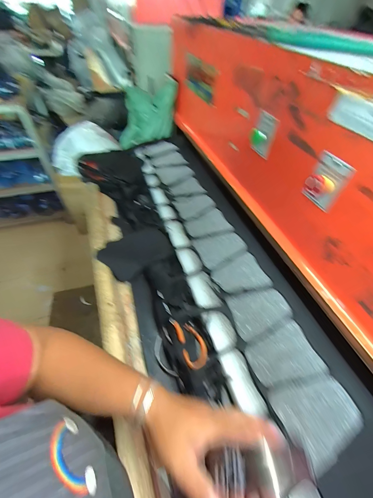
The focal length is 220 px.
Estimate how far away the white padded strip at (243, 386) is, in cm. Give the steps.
Opposite edges: (227, 352), (257, 416)
Actual span ≈ 13.0 cm
Span in the image = √((257 - 227)² + (416 - 352)²) = 71 px
Distance from the camera = focal length · actual span / span in the image = 220 · 13.0 / 71 = 40.3 cm
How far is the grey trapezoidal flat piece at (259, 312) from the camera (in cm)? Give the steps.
Opposite edges: (235, 325), (287, 302)
Actual span ≈ 13.1 cm
Span in the image = √((287 - 235)² + (325 - 302)²) = 57 px
Distance from the camera = focal length · actual span / span in the image = 220 · 13.1 / 57 = 50.6 cm
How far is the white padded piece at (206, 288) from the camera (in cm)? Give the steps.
Opposite edges: (194, 274), (211, 308)
Actual span ≈ 9.0 cm
Span in the image = √((211 - 194)² + (308 - 274)²) = 38 px
Distance from the camera = focal length · actual span / span in the image = 220 · 9.0 / 38 = 52.1 cm
